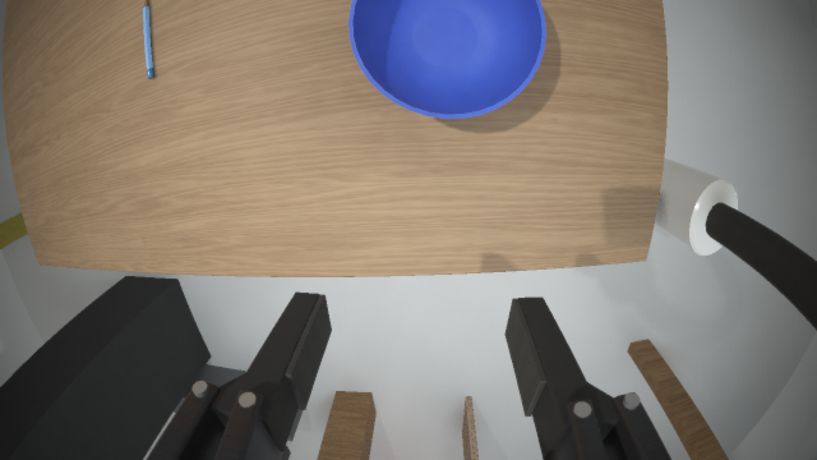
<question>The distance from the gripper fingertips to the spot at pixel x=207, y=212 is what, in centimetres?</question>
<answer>Approximately 27.9 cm.</answer>
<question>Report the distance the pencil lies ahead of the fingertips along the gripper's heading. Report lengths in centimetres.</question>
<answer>Approximately 17.6 cm.</answer>
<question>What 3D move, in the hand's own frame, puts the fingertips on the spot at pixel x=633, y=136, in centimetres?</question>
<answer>19.5 cm to the right, 5.1 cm up and 17.6 cm forward.</answer>
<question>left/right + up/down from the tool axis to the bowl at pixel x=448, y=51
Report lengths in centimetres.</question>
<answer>1.9 cm to the right and 10.5 cm up.</answer>
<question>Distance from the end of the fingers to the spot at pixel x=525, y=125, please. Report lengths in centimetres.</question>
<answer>Approximately 20.1 cm.</answer>
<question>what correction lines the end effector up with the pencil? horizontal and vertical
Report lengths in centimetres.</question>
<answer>27.7 cm to the left and 15.9 cm up.</answer>
